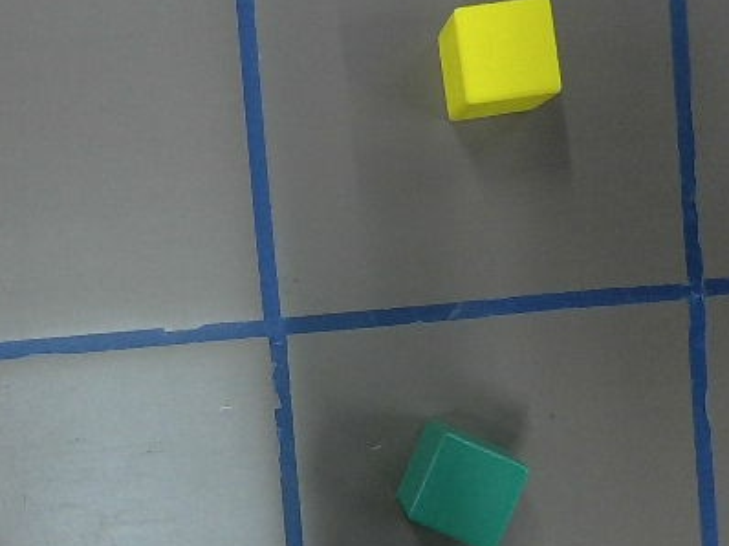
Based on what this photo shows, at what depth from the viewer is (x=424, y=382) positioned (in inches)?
19.21

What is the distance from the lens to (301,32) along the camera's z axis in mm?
482

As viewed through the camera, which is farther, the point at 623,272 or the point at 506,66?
the point at 623,272

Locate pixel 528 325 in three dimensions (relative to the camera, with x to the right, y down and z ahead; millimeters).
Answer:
(93, 30, 495)

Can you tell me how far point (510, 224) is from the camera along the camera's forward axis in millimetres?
494

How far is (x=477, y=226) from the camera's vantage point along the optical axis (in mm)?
492

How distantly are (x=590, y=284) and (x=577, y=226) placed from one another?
0.034 meters

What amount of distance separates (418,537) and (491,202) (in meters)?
0.196

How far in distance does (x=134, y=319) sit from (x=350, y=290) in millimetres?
124

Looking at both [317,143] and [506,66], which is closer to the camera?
[506,66]

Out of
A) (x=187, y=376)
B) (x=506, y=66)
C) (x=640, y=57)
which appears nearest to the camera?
(x=506, y=66)

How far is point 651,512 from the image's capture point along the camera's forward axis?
0.502 m

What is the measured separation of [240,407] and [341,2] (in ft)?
0.772

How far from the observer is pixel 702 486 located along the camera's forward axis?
505 mm

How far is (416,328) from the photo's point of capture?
488 millimetres

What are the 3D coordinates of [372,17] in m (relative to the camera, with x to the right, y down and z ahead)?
(0.004, -0.143, 0.487)

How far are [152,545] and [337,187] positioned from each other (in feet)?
0.752

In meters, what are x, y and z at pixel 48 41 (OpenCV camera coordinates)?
(-0.176, -0.130, 0.466)

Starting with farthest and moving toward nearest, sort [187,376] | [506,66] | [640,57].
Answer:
[640,57] > [187,376] > [506,66]

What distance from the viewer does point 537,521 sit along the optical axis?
49.4 cm

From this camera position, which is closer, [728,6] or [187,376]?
[187,376]

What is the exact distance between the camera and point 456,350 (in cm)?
49.0

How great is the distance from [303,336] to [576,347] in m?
0.156
